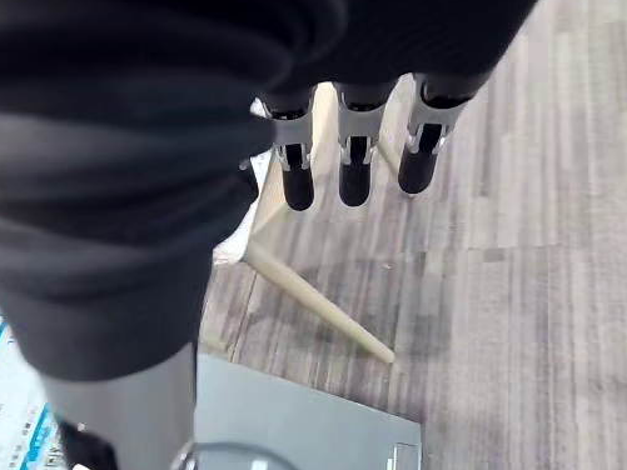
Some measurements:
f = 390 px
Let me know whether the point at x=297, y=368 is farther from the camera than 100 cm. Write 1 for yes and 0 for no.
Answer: 0
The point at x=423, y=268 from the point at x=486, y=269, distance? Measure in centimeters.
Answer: 10.1 cm.
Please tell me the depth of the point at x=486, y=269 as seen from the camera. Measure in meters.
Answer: 0.658 m.
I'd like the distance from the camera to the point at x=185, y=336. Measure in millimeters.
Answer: 65 mm.
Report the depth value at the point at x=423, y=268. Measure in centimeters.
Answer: 71.5 cm.
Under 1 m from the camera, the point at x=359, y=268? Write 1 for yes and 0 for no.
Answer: 1
